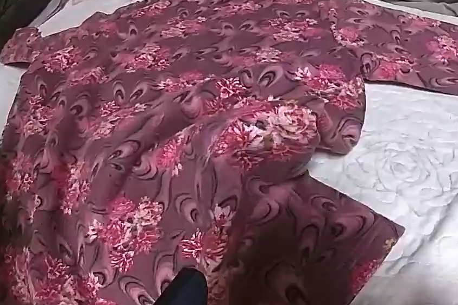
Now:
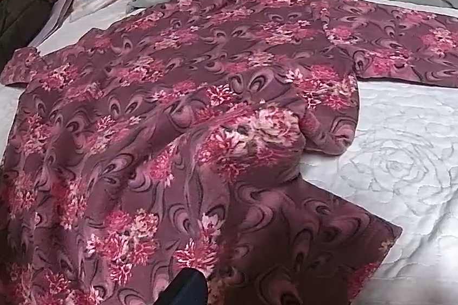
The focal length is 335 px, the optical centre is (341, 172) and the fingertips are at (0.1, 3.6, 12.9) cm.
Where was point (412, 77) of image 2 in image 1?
[417, 83]
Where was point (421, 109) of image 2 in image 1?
[424, 114]
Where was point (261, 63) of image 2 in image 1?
[268, 59]
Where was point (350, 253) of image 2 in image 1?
[355, 250]
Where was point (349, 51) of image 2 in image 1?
[357, 53]
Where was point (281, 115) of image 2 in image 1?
[299, 112]
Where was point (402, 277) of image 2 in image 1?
[403, 274]
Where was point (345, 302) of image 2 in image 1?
[349, 296]
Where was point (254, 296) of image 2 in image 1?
[259, 287]
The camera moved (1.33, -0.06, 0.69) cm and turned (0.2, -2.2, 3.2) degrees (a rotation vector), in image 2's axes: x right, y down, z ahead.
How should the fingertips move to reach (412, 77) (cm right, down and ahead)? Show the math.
Match in image 1: (417, 83)
Lens distortion: small
Corrected for the turn = (417, 83) rotated by (-0.2, 2.2, -3.2) degrees = (425, 79)
Parallax in x = 425 - 412 = 13 px
Pixels from centre = 425 - 341 = 84 px
Depth = (focal length * move right - pixels from centre * move ahead) / parallax = (335 * 1.33 - 84 * 0.69) / 13 = (445.55 - 57.96) / 13 = 387.59 / 13 = 29.8 cm
Right of the camera ~ 6.7 cm
Down from the camera ~ -8.8 cm
Offset = (right, down, depth) - fingertips = (6.7, -8.8, 29.8) - (0.1, 3.6, 12.9) = (6.6, -12.4, 16.9) cm
Between the fingers? no
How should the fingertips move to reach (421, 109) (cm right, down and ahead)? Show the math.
Match in image 1: (424, 114)
Lens distortion: small
Corrected for the turn = (424, 114) rotated by (-0.2, 2.2, -3.2) degrees = (434, 110)
Parallax in x = 434 - 421 = 13 px
Pixels from centre = 434 - 341 = 93 px
Depth = (focal length * move right - pixels from centre * move ahead) / parallax = (335 * 1.33 - 93 * 0.69) / 13 = (445.55 - 64.17) / 13 = 381.38 / 13 = 29.3 cm
Right of the camera ~ 7.3 cm
Down from the camera ~ -5.7 cm
Offset = (right, down, depth) - fingertips = (7.3, -5.7, 29.3) - (0.1, 3.6, 12.9) = (7.2, -9.3, 16.4) cm
Between the fingers? no
